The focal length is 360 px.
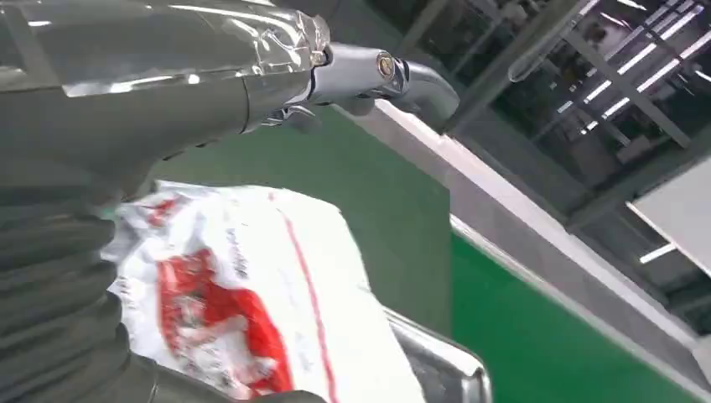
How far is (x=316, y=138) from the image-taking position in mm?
570

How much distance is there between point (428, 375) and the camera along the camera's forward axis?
1.047 ft

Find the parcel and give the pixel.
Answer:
[252,294]

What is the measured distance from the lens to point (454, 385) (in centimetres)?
32.1
